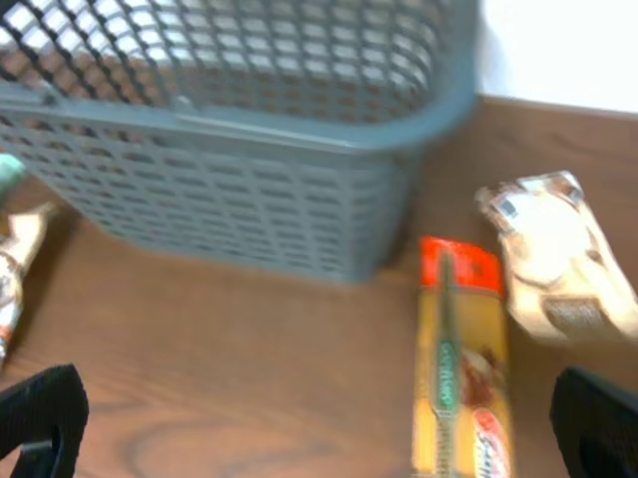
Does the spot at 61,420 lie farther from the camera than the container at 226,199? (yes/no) No
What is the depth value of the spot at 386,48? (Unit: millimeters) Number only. 473
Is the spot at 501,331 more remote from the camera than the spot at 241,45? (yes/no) No
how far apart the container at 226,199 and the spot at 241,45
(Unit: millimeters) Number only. 265
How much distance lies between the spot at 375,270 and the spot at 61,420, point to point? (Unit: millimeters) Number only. 412
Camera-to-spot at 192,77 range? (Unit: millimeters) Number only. 583
